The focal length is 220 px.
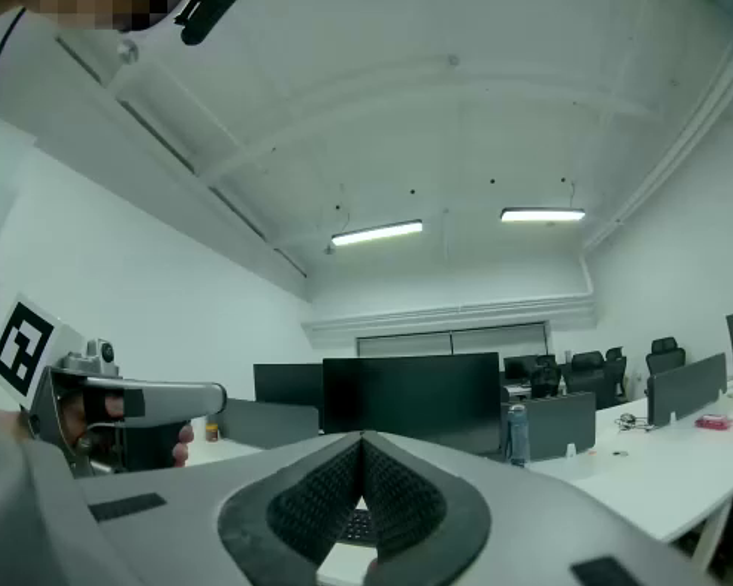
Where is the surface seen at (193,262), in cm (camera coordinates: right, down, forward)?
(-195.8, -39.5, 218.1)

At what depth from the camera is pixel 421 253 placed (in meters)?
3.999

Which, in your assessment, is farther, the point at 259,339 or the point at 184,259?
the point at 259,339

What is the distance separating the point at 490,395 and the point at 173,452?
832 mm

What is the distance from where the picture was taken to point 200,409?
0.118 m

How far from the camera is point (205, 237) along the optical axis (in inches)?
94.39

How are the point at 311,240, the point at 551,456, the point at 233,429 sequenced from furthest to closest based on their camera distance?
1. the point at 311,240
2. the point at 233,429
3. the point at 551,456

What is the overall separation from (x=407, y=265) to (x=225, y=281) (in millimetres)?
2931

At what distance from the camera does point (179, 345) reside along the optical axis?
182.3cm

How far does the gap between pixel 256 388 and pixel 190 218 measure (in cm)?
228.5

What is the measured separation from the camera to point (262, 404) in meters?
0.998

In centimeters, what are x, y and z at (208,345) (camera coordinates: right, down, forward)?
(-179.4, 55.2, 216.1)

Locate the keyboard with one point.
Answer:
(354, 526)

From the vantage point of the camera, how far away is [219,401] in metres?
0.131

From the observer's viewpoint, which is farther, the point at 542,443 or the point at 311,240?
the point at 311,240

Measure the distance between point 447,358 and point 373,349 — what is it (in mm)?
3660

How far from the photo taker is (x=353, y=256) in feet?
14.073

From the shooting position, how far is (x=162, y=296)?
1.749 metres
